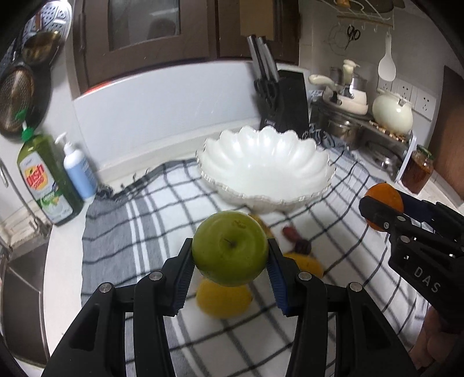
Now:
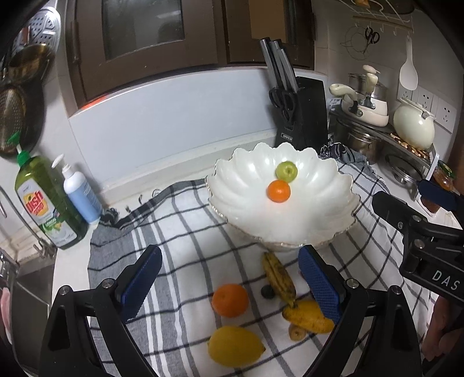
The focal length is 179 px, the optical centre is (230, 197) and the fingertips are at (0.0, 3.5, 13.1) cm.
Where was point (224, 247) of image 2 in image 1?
[212, 212]
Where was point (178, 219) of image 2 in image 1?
[169, 191]
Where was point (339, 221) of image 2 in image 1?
[317, 188]
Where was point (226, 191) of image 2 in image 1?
[214, 166]
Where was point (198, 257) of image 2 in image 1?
[188, 221]
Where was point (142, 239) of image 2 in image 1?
[135, 209]
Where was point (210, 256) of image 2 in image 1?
[199, 219]
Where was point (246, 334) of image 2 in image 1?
[233, 288]
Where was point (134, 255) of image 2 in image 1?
[128, 223]
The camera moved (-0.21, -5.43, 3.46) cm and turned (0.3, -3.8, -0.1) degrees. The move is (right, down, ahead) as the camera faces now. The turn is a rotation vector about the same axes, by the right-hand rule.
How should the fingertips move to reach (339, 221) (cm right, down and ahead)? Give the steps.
Match in image 1: (317, 188)
Lens distortion: too large to triangulate
Depth: about 25.9 cm
Right of the camera: about 18.5 cm
Down from the camera: about 4.1 cm
From the fingertips = (right, down, depth) - fingertips = (18.5, 4.1, 25.9) - (0.0, 3.5, 13.1) = (18.5, 0.6, 12.8) cm
Between the fingers? no
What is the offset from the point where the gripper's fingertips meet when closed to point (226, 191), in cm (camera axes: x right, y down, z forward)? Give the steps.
Match in image 1: (214, 166)
Lens distortion: small
Corrected for the turn = (214, 166) rotated by (-0.3, 3.8, 0.1) degrees = (226, 167)
Disparity in y = 167 - 191 = -24 px
Pixels from centre = 167 - 197 = -30 px
Depth = (focal length * move down - pixels from centre * move ahead) / disparity = (179 * (-5.43) - (-30) * 3.46) / (-24) = (-971.97 - (-103.8)) / (-24) = -868.17 / (-24) = 36.2 cm
Right of the camera: about -0.7 cm
Down from the camera: about -1.1 cm
From the fingertips = (right, down, depth) - fingertips = (-0.7, -1.1, 36.2) - (0.0, 3.5, 13.1) = (-0.7, -4.6, 23.1) cm
Between the fingers? no
